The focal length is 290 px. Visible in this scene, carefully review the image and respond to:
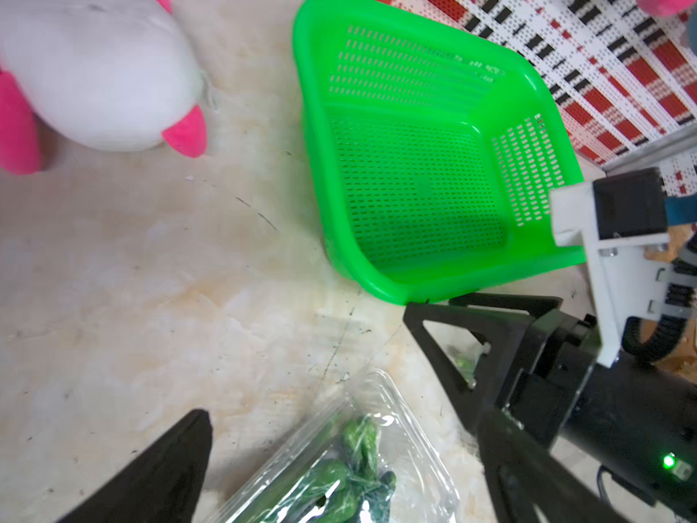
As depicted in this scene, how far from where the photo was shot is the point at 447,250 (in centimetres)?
37.5

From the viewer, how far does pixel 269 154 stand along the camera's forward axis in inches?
11.71

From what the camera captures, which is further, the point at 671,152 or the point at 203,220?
the point at 671,152

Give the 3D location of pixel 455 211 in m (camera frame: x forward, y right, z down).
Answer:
(0.394, 0.143, -0.062)

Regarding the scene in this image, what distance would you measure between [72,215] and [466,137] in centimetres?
46.2

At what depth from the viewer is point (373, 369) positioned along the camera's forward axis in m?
0.30

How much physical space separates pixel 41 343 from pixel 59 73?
0.16 meters

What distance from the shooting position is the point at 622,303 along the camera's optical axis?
16.1 centimetres

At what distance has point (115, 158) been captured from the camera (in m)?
0.23

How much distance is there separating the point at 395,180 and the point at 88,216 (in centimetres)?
29.6

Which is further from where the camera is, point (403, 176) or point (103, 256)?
point (403, 176)

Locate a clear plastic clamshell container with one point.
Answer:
(400, 421)

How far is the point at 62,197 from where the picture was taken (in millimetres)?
211

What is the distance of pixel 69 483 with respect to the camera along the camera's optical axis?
18.2 centimetres

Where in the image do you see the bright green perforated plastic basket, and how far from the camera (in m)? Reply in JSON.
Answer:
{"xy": [372, 283], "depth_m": 0.207}

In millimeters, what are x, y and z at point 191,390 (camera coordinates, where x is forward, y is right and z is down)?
(223, -120, 92)

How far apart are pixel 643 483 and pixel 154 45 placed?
36.0cm

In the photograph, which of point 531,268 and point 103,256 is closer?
point 103,256

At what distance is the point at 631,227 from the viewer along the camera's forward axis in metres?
0.15
